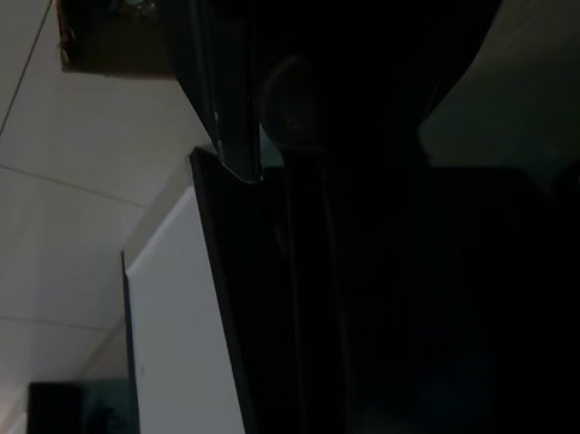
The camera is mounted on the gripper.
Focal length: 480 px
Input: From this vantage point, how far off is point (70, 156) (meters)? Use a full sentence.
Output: Seen from the camera, point (70, 156) lies at a depth of 0.811 meters.
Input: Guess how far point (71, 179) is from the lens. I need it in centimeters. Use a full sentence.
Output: Relative to the camera, point (71, 179) sits at a depth of 84.3 centimeters.
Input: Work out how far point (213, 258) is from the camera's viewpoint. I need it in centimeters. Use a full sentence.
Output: Seen from the camera, point (213, 258) lies at a depth of 73.8 centimeters.
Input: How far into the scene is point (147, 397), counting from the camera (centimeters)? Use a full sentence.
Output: From where the picture was taken, point (147, 397) is about 78.8 centimeters away.
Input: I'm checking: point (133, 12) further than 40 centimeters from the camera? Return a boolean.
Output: True
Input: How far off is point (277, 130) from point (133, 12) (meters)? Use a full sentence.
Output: The distance from point (133, 12) to point (277, 130) is 0.642 meters.
